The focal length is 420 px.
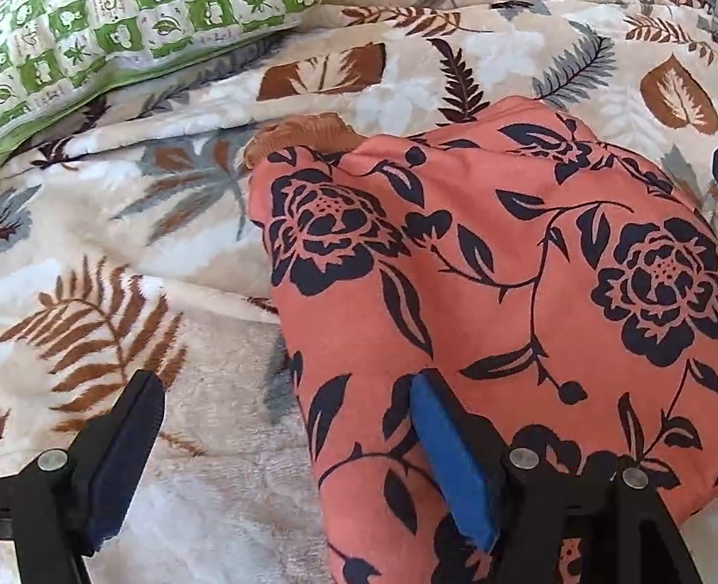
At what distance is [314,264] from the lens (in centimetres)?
15.9

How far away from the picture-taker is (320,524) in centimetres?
15.8

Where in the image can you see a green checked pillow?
(121, 28)

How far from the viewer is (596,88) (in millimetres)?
330

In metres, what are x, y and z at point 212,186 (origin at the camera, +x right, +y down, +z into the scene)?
(-0.108, -0.079, 0.291)

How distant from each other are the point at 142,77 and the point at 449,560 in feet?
1.543

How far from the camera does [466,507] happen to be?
0.256 feet

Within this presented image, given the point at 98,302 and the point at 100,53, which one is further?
the point at 100,53

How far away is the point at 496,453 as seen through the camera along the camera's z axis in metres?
0.083

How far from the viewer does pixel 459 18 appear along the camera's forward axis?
16.18 inches

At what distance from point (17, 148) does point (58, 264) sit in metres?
0.223

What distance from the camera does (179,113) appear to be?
0.330 meters

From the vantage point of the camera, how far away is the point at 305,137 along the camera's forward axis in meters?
0.222

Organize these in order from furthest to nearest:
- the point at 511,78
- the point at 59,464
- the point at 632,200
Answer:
1. the point at 511,78
2. the point at 632,200
3. the point at 59,464

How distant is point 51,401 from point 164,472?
96 millimetres

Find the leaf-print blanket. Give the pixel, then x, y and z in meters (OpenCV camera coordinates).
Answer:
[149, 273], at (-0.136, -0.011, 0.248)

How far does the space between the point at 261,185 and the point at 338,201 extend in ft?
0.163

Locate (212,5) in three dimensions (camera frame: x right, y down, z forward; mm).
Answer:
(-131, -278, 317)

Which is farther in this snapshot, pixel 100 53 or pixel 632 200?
pixel 100 53
